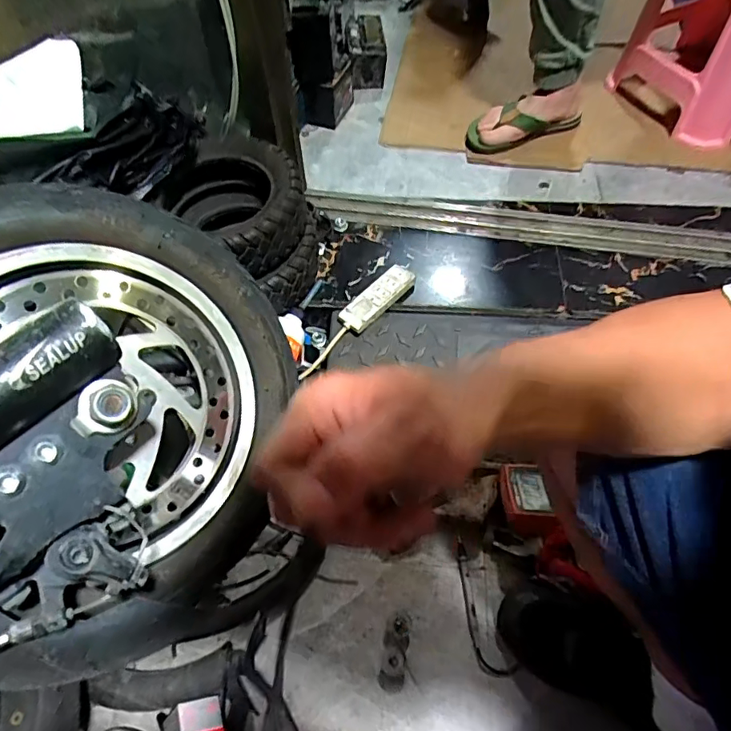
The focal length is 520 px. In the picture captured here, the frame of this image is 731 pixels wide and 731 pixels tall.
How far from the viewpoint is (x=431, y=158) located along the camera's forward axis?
3.453ft

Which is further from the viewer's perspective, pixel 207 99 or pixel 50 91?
pixel 207 99

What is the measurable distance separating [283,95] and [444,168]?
0.363 metres

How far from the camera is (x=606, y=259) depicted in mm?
900

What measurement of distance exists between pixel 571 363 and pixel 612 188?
86.7 centimetres

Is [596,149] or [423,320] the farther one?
[596,149]

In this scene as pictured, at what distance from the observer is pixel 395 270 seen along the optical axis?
0.866 metres

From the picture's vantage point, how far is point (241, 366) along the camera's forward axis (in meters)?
0.323

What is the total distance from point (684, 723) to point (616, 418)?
409mm

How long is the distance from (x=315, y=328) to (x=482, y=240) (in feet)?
1.139

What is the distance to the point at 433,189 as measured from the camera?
1.006m

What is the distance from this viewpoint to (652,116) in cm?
110.9

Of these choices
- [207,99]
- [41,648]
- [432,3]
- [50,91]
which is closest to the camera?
[41,648]

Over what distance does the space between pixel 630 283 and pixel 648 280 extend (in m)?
0.033

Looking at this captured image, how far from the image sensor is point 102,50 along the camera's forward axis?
75.5 centimetres

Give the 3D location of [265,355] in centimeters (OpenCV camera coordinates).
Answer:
(-6.3, -0.6, 32.7)

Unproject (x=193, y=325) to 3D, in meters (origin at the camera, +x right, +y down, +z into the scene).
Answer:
(-0.097, -0.023, 0.293)

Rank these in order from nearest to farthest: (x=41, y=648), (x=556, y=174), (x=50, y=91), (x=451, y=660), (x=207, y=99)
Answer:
1. (x=41, y=648)
2. (x=451, y=660)
3. (x=50, y=91)
4. (x=207, y=99)
5. (x=556, y=174)

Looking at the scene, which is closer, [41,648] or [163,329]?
[41,648]

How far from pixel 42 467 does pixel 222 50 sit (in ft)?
2.478

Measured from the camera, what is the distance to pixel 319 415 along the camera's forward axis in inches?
9.39

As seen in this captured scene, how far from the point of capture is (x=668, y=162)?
105.2cm

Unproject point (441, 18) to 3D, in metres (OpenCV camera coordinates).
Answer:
(0.196, -0.894, 1.342)
